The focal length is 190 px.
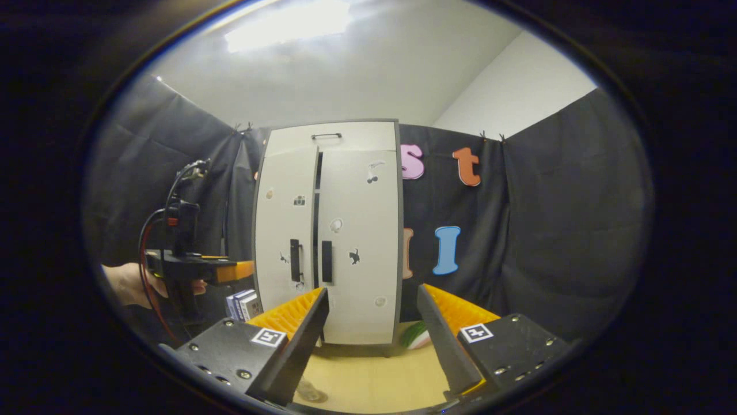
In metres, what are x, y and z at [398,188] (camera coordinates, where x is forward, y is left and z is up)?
(0.591, -0.097, 0.087)

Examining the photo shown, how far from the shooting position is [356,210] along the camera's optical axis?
1.906 ft

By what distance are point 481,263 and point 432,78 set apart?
7.186 ft

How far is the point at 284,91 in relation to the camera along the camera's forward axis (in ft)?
5.379

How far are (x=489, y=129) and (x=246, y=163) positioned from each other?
6.508 feet

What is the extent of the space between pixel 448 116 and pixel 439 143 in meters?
1.488

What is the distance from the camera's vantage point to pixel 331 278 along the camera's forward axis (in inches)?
21.13

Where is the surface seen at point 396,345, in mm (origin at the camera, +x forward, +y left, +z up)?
(642, -130, -706)

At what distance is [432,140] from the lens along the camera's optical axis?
3.308 ft

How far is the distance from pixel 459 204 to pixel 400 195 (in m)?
0.533

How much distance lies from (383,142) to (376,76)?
1716 mm

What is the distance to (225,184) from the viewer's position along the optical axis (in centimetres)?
95.6

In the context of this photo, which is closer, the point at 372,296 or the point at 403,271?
the point at 372,296

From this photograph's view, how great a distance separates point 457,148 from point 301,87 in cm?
196.7

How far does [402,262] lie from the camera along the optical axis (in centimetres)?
55.5

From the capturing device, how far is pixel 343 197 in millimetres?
588

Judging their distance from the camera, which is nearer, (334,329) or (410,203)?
(334,329)

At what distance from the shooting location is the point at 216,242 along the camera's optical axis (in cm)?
88.2

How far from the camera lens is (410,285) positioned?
91.1 centimetres

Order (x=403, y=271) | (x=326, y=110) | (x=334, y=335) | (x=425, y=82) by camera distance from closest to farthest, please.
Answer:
(x=334, y=335) → (x=403, y=271) → (x=425, y=82) → (x=326, y=110)

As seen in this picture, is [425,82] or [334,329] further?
[425,82]

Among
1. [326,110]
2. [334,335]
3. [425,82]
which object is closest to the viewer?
[334,335]

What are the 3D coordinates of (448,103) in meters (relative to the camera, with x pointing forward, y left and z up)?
(1.949, -1.105, 1.695)
